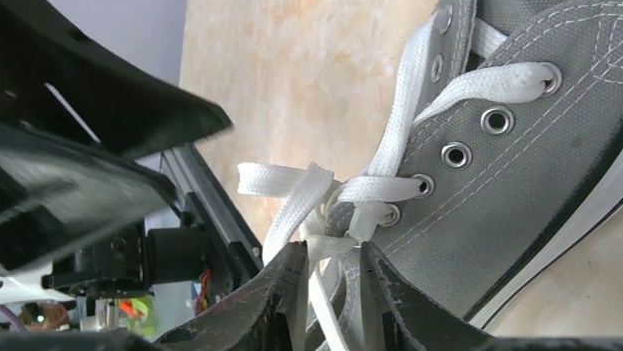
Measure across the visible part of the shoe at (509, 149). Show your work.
True size ≈ 8.3 cm
Endpoints: (410, 39), (585, 234)
Apparent size = sqrt((585 - 410)^2 + (234 - 39)^2) = 262 px
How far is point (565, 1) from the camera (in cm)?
10.8
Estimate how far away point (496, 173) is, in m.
0.132
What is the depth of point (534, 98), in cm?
11.4
